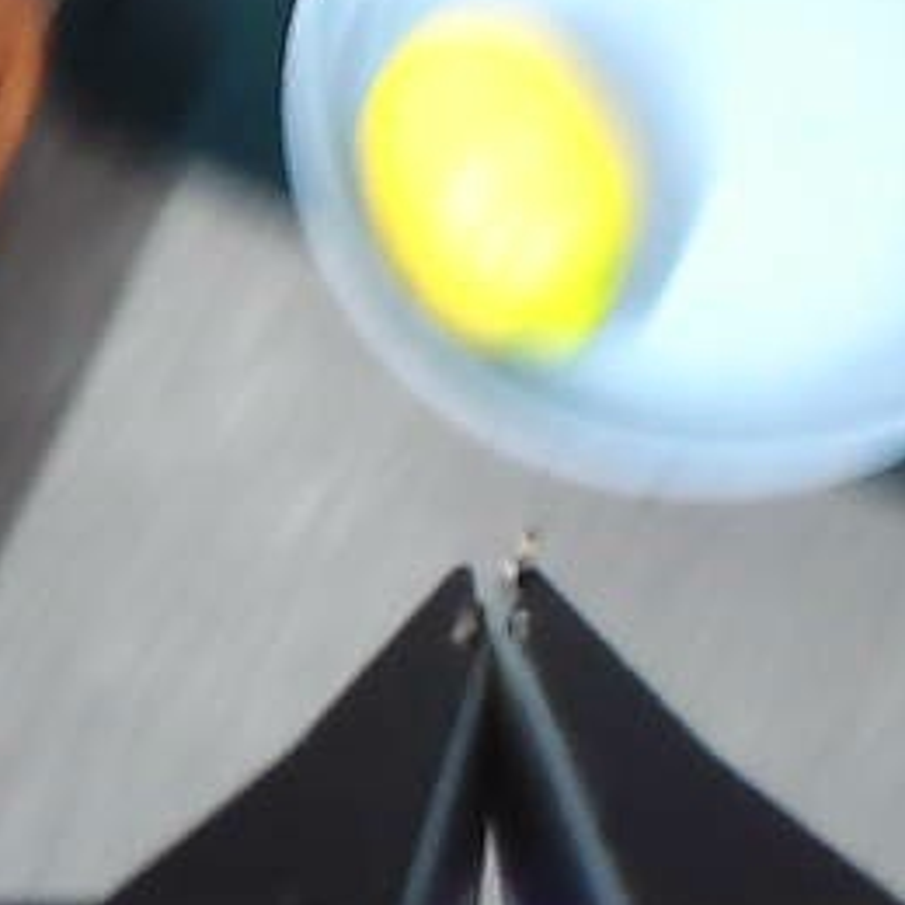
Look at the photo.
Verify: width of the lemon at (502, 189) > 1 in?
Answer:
Yes
